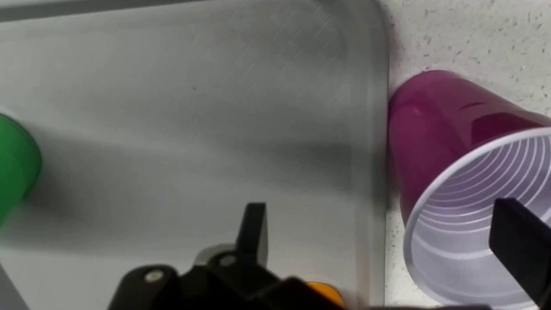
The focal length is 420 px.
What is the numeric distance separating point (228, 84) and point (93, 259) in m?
0.176

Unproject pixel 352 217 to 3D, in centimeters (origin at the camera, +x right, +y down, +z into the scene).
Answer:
(5.6, 4.5, 29.9)

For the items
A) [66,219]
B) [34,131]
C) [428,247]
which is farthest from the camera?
[66,219]

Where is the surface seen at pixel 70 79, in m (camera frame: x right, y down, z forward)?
(-0.119, -0.043, 0.252)

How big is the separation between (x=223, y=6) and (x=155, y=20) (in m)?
0.038

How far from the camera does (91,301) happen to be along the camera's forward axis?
0.343 m

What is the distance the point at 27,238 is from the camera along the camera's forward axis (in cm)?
31.0

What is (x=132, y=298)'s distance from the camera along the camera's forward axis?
0.323 ft

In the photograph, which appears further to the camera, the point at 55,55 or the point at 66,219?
the point at 66,219

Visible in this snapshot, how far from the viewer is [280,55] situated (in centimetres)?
24.2

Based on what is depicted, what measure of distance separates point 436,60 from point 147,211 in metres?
0.215

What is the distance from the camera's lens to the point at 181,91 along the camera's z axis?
0.254 meters

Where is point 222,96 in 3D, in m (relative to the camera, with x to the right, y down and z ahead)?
(-0.032, -0.035, 0.255)

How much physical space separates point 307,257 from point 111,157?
0.157 m

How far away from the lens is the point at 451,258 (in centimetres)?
20.2

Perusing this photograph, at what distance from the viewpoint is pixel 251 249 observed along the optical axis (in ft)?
0.393

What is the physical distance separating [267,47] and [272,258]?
16.2 centimetres

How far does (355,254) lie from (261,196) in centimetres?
9.1

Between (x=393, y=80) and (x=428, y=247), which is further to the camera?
(x=393, y=80)

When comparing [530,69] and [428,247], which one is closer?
[428,247]

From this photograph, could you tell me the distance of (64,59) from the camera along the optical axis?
246 millimetres

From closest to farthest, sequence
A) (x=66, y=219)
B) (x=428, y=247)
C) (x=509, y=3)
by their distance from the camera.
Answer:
(x=428, y=247) → (x=509, y=3) → (x=66, y=219)

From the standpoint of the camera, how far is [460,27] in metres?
0.234
